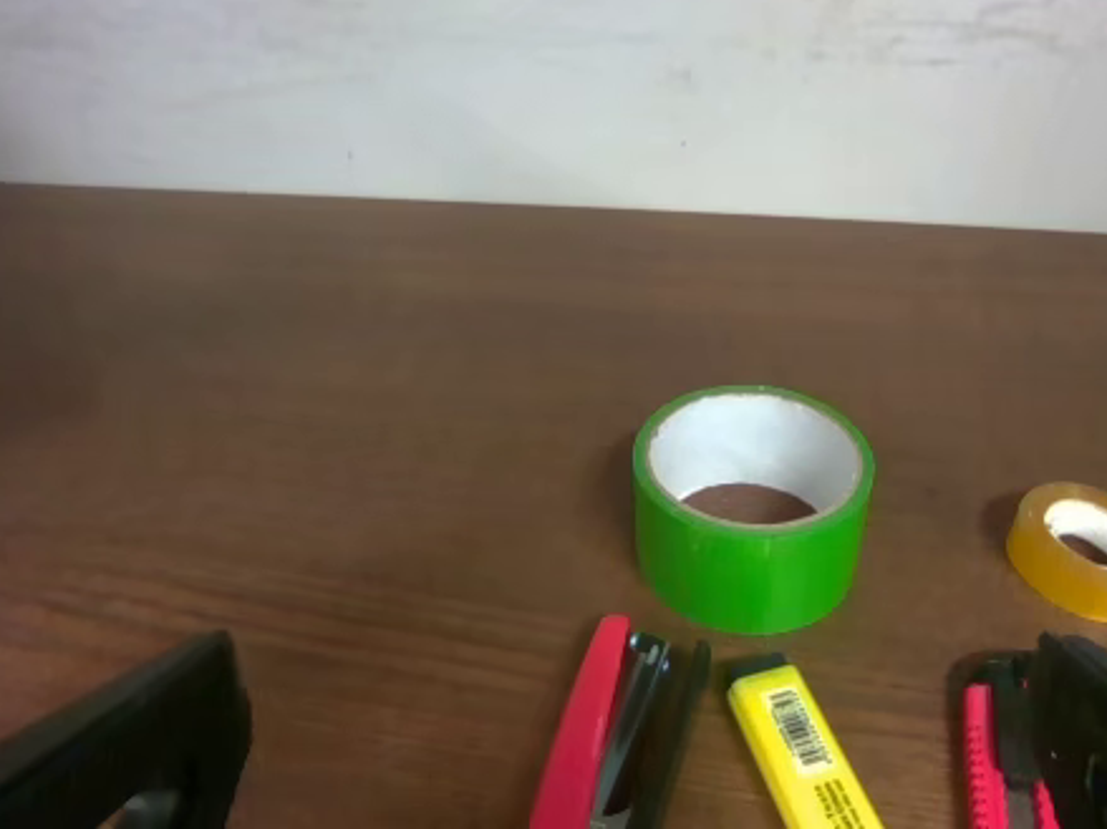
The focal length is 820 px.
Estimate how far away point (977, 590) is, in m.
0.312
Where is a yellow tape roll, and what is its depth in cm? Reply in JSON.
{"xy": [1072, 515], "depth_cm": 32.4}
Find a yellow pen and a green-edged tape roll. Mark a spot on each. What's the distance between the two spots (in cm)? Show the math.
Yellow pen: pixel (815, 789), depth ≈ 23.1 cm
Green-edged tape roll: pixel (755, 578), depth ≈ 27.9 cm
Gap across the image ≈ 5.0 cm
Depth gap = 27.9 − 23.1 = 4.8 cm
Straight-line distance = √(gap across the image² + depth gap²) = √(5.0² + 4.8²) = 6.9 cm
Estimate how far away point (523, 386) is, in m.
0.433
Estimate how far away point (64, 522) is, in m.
0.351
